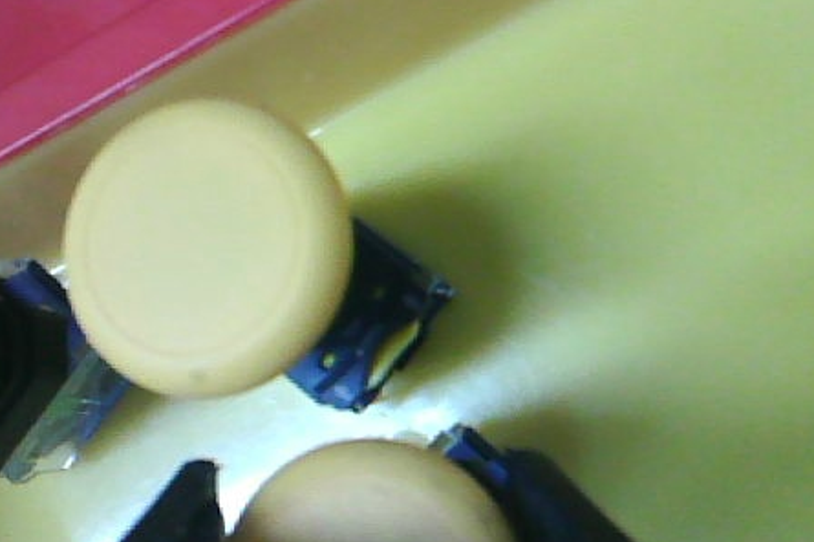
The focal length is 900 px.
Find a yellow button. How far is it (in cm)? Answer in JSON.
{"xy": [207, 237], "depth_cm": 11.1}
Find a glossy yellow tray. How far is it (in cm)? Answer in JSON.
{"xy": [639, 96], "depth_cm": 17.8}
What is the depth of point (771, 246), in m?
0.168
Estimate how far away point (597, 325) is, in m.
0.174
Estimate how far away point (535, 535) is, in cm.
9.6
